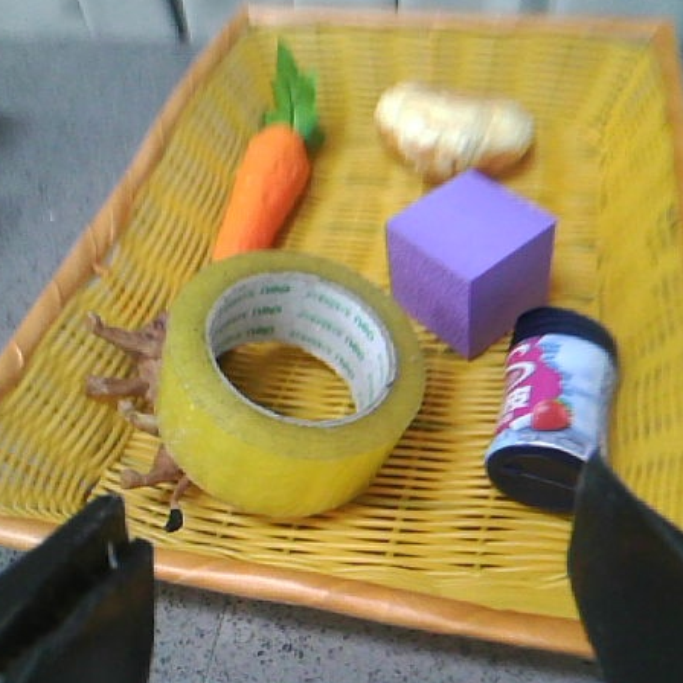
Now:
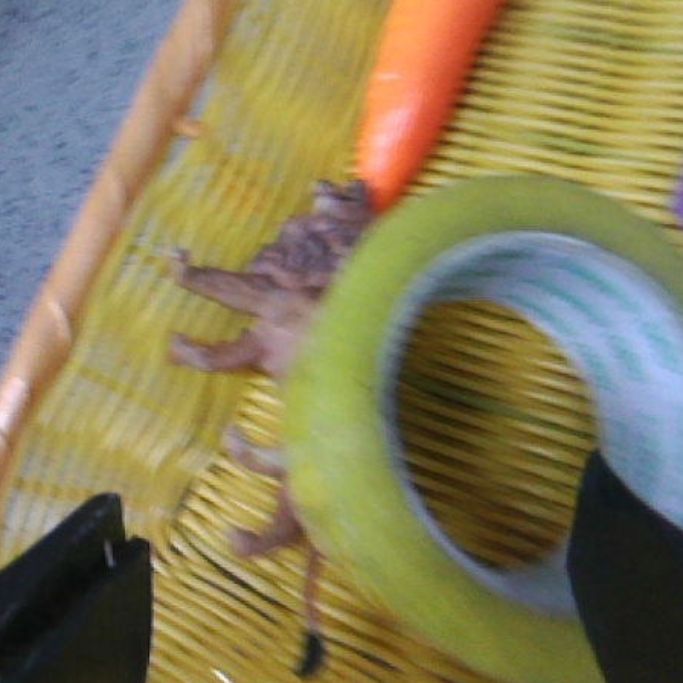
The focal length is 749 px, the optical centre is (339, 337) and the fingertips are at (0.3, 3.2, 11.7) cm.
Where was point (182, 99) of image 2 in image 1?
[98, 255]
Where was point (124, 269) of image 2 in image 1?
[58, 336]
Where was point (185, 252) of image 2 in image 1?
[98, 316]
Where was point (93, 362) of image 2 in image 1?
[36, 384]
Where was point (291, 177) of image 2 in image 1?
[164, 302]
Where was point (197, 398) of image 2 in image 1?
[101, 420]
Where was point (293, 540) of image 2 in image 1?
[166, 481]
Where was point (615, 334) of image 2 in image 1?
[347, 336]
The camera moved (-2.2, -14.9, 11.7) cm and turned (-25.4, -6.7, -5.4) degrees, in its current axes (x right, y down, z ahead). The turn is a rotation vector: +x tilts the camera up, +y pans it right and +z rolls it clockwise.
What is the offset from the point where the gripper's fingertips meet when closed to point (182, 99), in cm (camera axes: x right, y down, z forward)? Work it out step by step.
Match in image 1: (98, 255)
Lens distortion: small
Without the rotation = (98, 255) rotated by (25.4, 6.7, 5.4) degrees = (188, -138)
Parallax in y = -138 − 99 = -237 px
Pixels from centre = -138 − 337 = -475 px
Depth = (focal length × move down − pixels from centre × move ahead) ÷ parallax = (749 × (-14.9) − (-475) × 11.7) ÷ (-237) = (-11160.1 − (-5557.5)) ÷ (-237) = -5602.6 ÷ (-237) = 23.6 cm
Right of the camera = (x − centre x) × depth ÷ focal length = (182 − 339) × 23.6 ÷ 749 = -4.9 cm
Down from the camera = (y − centre y) × depth ÷ focal length = (99 − 337) × 23.6 ÷ 749 = -7.5 cm
Offset = (right, down, depth) − fingertips = (-4.9, -7.5, 23.6) − (0.3, 3.2, 11.7) = (-5.2, -10.7, 11.9) cm
Would closing now pinch that exact spot? no
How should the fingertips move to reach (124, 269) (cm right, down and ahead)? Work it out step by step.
Match in image 1: (58, 336)
Lens distortion: small
Without the rotation = (58, 336) rotated by (25.4, 6.7, 5.4) degrees = (148, -39)
Parallax in y = -39 − 269 = -308 px
Pixels from centre = -39 − 337 = -376 px
Depth = (focal length × move down − pixels from centre × move ahead) ÷ parallax = (749 × (-14.9) − (-376) × 11.7) ÷ (-308) = (-11160.1 − (-4399.2)) ÷ (-308) = -6760.9 ÷ (-308) = 22.0 cm
Right of the camera = (x − centre x) × depth ÷ focal length = (124 − 339) × 22.0 ÷ 749 = -6.3 cm
Down from the camera = (y − centre y) × depth ÷ focal length = (269 − 337) × 22.0 ÷ 749 = -2.0 cm
Offset = (right, down, depth) − fingertips = (-6.3, -2.0, 22.0) − (0.3, 3.2, 11.7) = (-6.6, -5.2, 10.3) cm
Would closing now pinch that exact spot? no
